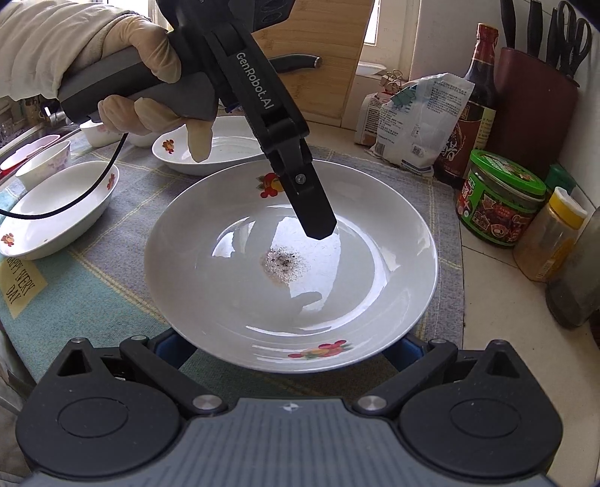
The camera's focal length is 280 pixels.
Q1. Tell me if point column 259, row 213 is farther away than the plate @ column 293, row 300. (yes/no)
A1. Yes

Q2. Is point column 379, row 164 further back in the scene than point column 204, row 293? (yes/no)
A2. Yes

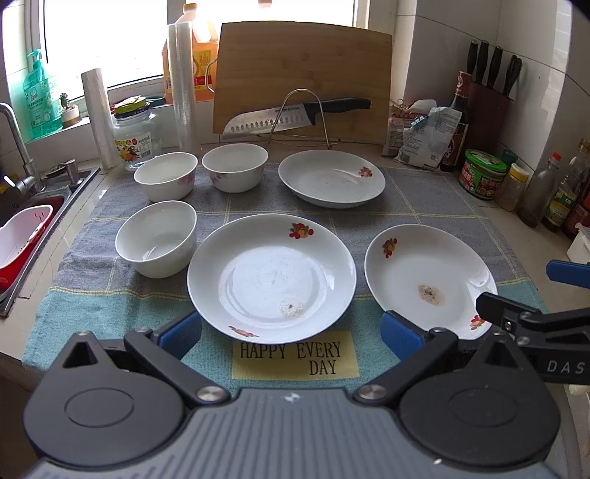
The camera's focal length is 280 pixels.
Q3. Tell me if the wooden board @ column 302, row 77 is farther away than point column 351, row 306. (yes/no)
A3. Yes

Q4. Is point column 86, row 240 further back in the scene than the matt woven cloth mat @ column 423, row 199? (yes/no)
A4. No

